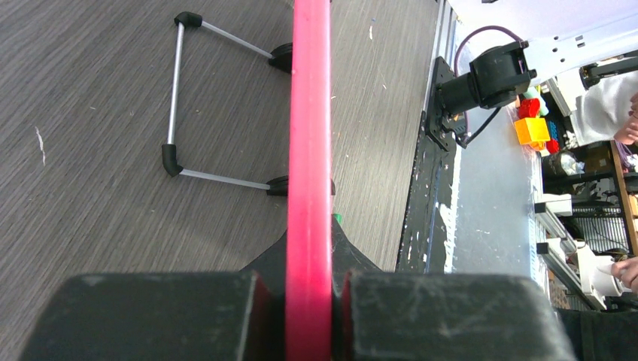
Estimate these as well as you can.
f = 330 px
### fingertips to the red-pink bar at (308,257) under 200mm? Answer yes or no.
yes

